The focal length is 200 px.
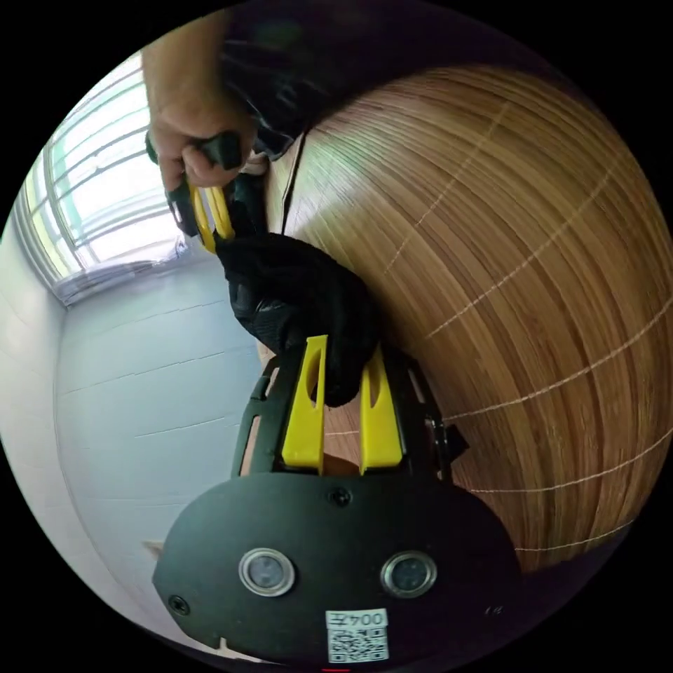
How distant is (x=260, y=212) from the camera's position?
75.2 centimetres

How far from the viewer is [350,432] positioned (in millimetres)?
430
